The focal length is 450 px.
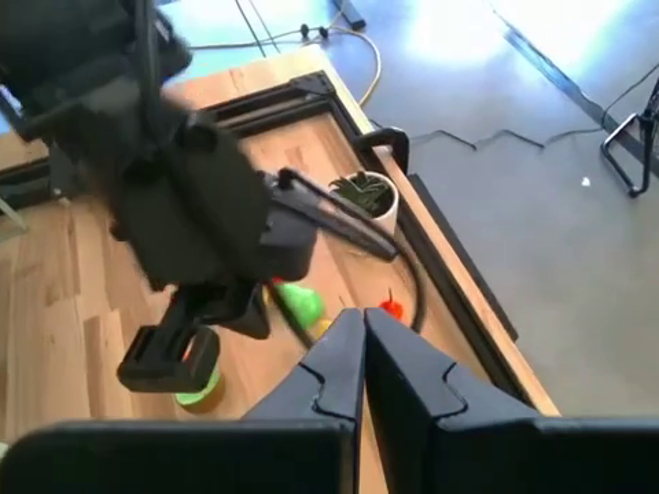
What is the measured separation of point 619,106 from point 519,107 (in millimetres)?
414

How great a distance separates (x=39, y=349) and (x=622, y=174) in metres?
1.879

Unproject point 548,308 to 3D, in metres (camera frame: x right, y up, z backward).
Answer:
(0.688, -0.192, -1.401)

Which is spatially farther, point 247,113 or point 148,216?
point 247,113

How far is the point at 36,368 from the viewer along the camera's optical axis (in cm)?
50.1

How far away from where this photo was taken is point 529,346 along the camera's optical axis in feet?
4.382

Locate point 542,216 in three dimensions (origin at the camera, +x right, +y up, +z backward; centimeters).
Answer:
(76.7, 11.1, -160.4)

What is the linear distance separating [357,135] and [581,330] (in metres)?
1.092

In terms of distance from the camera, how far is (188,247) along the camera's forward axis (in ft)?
0.583

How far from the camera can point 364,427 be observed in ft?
1.454

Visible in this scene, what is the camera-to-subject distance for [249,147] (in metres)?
0.676

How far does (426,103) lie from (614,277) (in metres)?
1.044

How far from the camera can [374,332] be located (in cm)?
8.9

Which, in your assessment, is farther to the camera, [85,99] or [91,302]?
[91,302]

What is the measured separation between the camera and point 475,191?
5.532 feet

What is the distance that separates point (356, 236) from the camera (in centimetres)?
26.6

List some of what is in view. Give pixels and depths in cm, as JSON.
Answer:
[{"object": "small white pot", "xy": [368, 199], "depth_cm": 50.7}]

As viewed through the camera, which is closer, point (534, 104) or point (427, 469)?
point (427, 469)
